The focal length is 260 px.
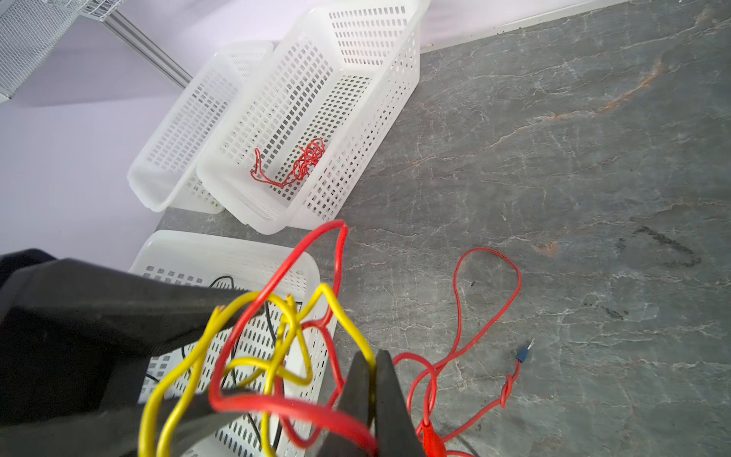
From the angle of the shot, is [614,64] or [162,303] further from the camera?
[614,64]

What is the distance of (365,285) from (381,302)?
0.096ft

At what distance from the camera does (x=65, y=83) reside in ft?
1.763

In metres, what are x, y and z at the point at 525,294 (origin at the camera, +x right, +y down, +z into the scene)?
(0.147, 0.066, 0.241)

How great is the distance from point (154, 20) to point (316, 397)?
2.629 feet

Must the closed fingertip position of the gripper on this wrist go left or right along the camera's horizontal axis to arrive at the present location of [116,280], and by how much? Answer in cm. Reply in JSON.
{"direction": "left", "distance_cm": 10.3}

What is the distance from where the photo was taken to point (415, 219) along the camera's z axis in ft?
1.052

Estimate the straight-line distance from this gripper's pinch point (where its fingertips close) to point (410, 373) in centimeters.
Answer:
19.4

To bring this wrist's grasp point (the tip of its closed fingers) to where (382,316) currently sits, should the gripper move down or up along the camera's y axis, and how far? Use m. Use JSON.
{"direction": "down", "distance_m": 0.053}

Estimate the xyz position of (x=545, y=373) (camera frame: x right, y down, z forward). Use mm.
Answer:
(147, 120, 214)

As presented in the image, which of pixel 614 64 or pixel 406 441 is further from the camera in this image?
pixel 614 64

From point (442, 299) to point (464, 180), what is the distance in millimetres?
136

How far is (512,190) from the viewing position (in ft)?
0.928

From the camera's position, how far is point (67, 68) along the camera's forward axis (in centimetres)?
53.9

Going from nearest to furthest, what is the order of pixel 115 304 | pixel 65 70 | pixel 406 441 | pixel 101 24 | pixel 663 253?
pixel 406 441, pixel 115 304, pixel 663 253, pixel 65 70, pixel 101 24

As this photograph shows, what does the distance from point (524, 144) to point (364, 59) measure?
309 millimetres

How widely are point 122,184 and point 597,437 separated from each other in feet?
3.005

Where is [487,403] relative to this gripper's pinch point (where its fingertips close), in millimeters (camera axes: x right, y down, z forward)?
(104, 99, 129)

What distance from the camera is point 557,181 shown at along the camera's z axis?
0.874 feet

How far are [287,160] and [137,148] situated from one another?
0.465 metres

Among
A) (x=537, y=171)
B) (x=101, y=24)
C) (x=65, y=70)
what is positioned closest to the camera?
(x=537, y=171)

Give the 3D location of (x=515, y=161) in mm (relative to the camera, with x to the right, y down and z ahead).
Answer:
(167, -62, 294)

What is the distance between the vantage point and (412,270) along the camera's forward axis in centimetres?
29.8

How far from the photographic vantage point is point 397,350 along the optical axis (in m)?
0.272

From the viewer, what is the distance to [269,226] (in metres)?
0.276

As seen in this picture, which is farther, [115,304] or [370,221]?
[370,221]

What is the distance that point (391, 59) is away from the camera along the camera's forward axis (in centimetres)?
29.3
